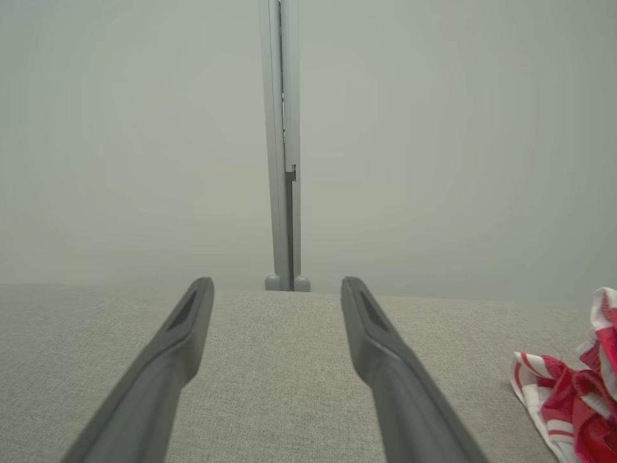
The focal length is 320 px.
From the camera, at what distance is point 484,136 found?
2.106 feet

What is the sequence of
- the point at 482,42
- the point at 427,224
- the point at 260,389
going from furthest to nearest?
the point at 427,224
the point at 482,42
the point at 260,389

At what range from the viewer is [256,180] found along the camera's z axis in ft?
2.305

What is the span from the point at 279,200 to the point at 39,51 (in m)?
0.617

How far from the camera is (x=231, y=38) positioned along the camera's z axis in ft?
2.034

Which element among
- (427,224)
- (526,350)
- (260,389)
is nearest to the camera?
(260,389)

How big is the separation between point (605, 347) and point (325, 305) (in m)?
0.263

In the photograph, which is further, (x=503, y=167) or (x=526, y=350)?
(x=503, y=167)

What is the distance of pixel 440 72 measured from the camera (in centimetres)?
61.6

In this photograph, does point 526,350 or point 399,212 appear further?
point 399,212

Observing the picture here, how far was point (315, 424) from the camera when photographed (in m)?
0.219

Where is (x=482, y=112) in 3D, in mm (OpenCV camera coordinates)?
(315, -215, 631)

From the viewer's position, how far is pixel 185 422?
0.700 ft

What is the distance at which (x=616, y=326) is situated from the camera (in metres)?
0.189

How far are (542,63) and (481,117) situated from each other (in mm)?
123

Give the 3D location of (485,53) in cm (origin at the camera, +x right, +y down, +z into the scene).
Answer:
(30.5, -30.7, 60.2)

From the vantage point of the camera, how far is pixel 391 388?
0.070 meters

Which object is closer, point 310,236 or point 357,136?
point 357,136

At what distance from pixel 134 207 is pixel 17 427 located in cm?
61.6

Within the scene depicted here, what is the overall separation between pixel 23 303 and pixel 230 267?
0.433 metres

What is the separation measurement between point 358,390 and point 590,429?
5.66 inches

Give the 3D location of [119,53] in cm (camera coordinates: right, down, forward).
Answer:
(-39.1, -37.1, 63.8)

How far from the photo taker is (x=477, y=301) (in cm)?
43.0
